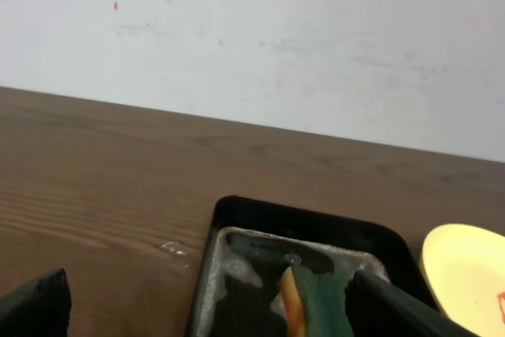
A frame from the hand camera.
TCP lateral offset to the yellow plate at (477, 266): right by 25.9 centimeters
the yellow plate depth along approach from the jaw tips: 17.5 centimeters
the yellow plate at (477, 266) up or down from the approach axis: down
